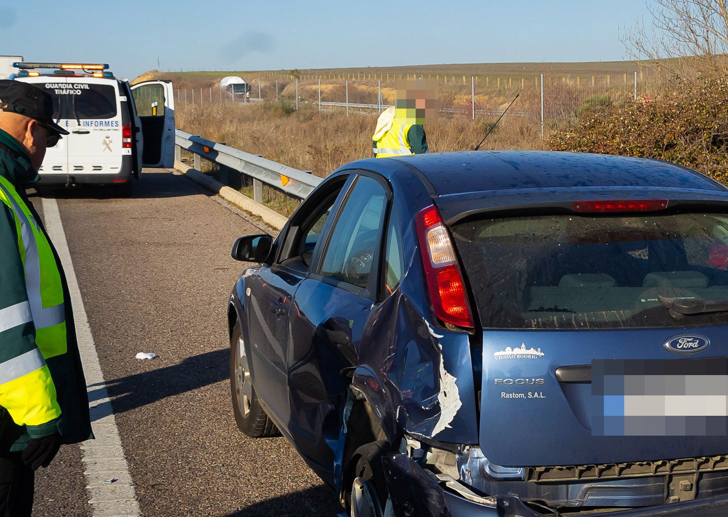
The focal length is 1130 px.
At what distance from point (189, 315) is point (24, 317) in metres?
6.79

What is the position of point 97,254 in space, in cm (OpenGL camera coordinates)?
(-311, 3, -1358)

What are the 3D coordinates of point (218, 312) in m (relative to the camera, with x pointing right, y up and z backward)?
(-1.28, -0.49, -10.06)

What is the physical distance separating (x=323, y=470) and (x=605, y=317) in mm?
1581

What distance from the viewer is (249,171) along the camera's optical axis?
692 inches

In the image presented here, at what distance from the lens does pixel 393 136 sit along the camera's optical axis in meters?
9.94

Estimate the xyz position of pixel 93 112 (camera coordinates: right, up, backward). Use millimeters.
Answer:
(-4314, 2310, -18773)

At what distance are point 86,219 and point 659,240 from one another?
46.9 feet

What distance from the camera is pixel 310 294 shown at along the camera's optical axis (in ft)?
15.9

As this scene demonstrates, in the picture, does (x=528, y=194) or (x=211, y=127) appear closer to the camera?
(x=528, y=194)

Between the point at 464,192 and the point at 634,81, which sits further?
the point at 634,81

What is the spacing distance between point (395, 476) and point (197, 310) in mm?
6746

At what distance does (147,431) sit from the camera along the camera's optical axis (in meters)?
6.43

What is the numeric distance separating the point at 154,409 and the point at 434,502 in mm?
3803

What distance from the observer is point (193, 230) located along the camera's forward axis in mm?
15701

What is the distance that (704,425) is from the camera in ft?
11.0

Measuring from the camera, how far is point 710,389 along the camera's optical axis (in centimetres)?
336

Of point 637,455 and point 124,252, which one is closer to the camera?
point 637,455

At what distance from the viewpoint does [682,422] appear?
11.0ft

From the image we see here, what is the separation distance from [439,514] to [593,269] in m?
0.95

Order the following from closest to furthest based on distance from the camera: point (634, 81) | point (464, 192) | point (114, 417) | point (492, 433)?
point (492, 433)
point (464, 192)
point (114, 417)
point (634, 81)

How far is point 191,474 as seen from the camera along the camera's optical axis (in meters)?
5.63

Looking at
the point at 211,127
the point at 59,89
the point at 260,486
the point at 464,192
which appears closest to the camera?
the point at 464,192
